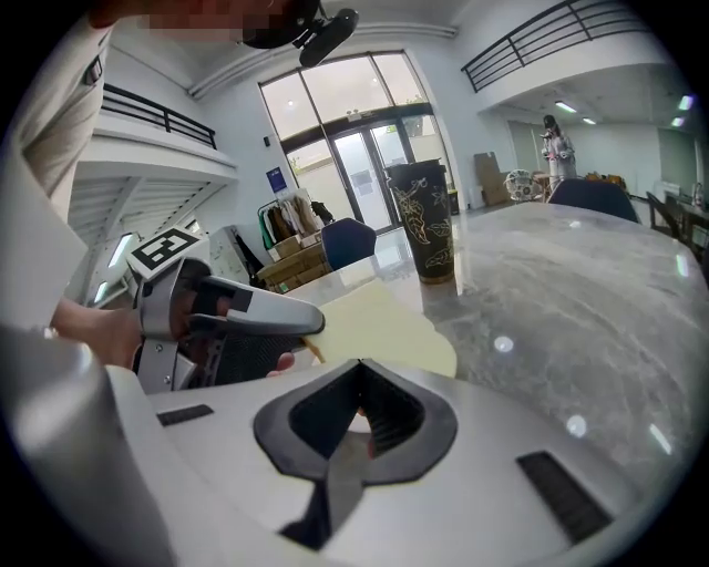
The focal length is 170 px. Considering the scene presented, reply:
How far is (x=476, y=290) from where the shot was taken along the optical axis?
0.700 feet

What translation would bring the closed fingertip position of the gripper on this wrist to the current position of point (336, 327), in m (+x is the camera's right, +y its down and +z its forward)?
(-0.013, -0.012, 0.034)

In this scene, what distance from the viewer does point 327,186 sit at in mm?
3154

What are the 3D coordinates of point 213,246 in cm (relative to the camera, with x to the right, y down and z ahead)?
(-284.8, -66.0, 262.6)

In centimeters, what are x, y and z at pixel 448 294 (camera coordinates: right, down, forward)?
(13.3, 2.1, 23.3)

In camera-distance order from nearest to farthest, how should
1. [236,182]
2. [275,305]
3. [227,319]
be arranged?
[227,319] < [275,305] < [236,182]

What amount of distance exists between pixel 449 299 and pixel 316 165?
3745 millimetres

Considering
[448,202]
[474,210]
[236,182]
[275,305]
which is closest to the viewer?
[275,305]

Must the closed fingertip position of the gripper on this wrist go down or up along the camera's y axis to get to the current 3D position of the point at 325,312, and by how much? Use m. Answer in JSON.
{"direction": "up", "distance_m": 0.023}

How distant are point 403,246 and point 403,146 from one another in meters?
3.844

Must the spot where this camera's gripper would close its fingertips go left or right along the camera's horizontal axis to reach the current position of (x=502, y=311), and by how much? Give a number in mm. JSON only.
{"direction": "right", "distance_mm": 180}

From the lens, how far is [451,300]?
8.57 inches

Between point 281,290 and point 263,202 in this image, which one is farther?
point 263,202

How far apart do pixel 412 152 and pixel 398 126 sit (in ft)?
2.128

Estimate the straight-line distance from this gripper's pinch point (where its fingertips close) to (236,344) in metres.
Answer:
0.094

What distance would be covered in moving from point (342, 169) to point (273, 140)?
1512mm

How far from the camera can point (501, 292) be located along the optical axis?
18.9 cm

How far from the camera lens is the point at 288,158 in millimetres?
2815

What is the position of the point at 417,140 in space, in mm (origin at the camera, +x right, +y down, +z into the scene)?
(1272, -3091, 2944)

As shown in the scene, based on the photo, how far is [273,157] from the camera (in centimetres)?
255.9

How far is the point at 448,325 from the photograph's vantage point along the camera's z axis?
7.29 inches

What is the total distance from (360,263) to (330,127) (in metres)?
3.766

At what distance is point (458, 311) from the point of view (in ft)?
0.644

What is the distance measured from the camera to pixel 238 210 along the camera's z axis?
9.155 feet

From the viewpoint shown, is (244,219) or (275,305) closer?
(275,305)

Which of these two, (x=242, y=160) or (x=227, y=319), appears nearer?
(x=227, y=319)

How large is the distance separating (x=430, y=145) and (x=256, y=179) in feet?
12.335
